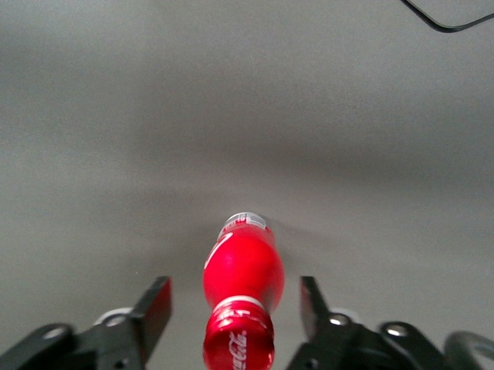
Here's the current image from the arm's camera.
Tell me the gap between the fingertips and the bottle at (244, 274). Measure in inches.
0.5 inches.
